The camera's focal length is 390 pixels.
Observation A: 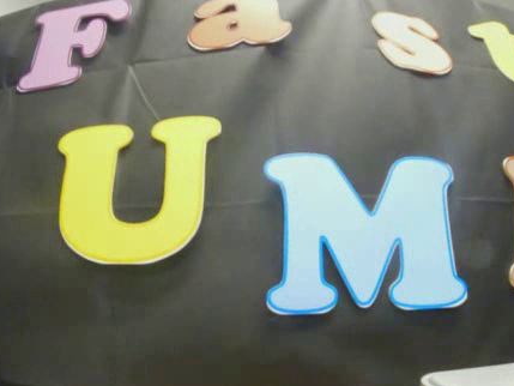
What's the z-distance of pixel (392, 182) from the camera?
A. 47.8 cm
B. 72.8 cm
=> B.
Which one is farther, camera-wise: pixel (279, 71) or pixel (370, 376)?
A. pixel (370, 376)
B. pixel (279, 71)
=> B.
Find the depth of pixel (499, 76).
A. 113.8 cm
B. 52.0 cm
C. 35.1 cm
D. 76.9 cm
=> D.
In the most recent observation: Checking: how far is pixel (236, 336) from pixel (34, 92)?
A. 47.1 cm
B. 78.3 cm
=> B.
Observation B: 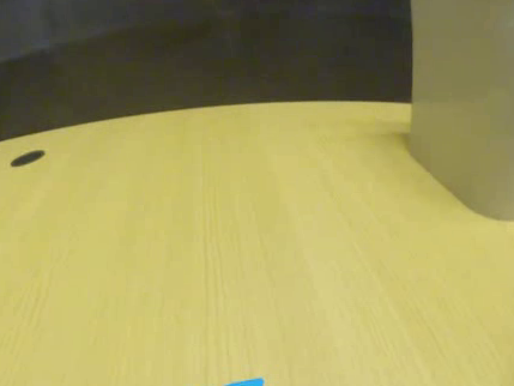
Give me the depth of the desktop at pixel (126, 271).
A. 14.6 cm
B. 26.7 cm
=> B.
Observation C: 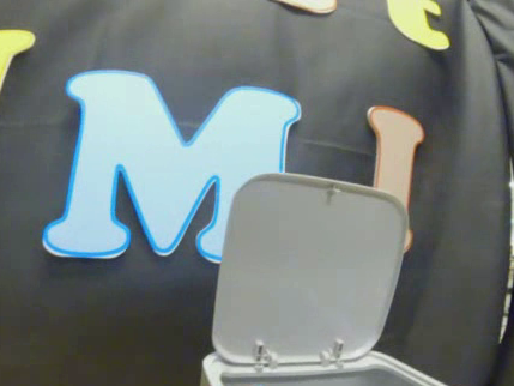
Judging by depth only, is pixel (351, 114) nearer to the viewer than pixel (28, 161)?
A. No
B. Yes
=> A.
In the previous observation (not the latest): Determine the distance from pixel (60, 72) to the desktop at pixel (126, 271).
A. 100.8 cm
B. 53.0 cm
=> B.
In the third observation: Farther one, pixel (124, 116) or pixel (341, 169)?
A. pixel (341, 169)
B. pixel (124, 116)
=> A.
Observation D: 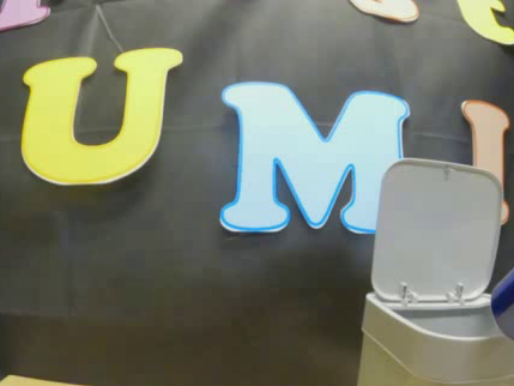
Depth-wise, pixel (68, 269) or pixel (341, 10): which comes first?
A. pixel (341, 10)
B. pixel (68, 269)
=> B.
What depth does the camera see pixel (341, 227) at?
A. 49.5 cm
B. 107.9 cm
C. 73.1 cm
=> C.
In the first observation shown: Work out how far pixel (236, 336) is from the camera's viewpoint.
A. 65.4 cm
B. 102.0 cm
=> A.
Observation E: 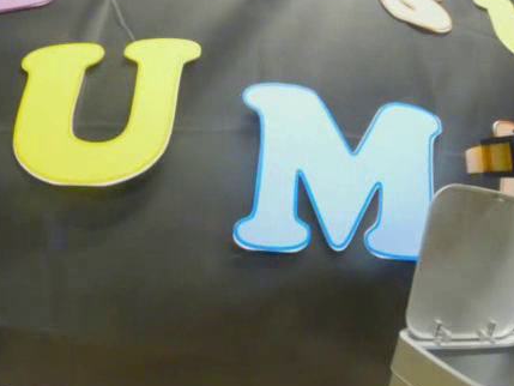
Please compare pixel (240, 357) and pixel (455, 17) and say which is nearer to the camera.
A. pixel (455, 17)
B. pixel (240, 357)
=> B.
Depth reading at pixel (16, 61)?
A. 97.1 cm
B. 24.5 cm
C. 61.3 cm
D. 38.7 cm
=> C.
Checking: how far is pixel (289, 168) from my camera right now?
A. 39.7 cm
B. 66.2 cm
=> B.
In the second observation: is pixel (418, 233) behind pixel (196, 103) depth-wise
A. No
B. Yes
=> A.
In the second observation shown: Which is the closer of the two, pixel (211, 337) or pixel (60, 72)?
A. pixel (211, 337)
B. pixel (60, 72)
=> A.
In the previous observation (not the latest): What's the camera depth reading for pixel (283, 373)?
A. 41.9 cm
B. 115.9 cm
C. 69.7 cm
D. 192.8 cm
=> C.
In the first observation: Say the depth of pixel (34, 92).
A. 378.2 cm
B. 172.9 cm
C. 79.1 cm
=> C.
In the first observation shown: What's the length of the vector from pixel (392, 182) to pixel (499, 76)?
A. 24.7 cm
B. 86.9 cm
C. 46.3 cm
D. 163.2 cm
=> C.
